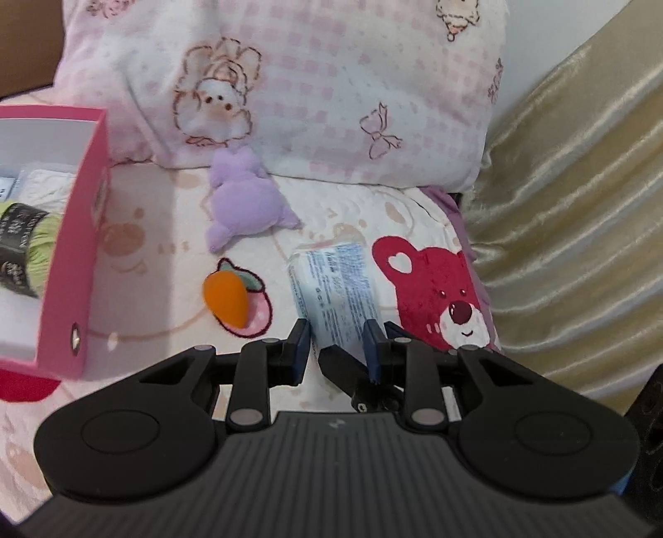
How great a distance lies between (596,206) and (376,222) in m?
0.57

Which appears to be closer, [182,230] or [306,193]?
[182,230]

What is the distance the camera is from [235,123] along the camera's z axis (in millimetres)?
308

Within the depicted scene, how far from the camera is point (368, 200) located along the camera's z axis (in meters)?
0.44

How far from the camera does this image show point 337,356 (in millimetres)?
151

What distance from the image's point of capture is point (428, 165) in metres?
0.45

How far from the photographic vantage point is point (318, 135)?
35.9 cm

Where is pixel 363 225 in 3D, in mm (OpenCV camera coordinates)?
(40, -41, 416)

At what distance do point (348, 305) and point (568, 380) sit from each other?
2.505 feet

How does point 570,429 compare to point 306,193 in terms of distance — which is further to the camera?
point 306,193

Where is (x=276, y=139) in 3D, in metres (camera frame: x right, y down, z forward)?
(-0.068, -0.138, 0.344)

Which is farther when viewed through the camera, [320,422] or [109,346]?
[109,346]

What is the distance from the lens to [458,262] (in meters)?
0.47

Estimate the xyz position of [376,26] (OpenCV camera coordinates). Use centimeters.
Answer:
(5.2, -28.0, 29.7)

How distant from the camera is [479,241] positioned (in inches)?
32.92

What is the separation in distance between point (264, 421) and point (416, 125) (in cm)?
42.3

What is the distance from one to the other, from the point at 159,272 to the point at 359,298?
0.21 metres

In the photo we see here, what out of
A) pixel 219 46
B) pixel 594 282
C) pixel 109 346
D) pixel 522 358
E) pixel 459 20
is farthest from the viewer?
pixel 522 358

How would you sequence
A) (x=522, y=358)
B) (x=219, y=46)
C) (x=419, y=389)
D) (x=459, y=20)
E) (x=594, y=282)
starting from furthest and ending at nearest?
(x=522, y=358) → (x=594, y=282) → (x=459, y=20) → (x=219, y=46) → (x=419, y=389)

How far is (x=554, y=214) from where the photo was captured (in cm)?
64.4

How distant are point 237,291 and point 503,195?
30.32 inches

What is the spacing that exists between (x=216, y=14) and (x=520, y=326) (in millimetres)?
830

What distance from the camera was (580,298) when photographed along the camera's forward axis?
1.735 feet
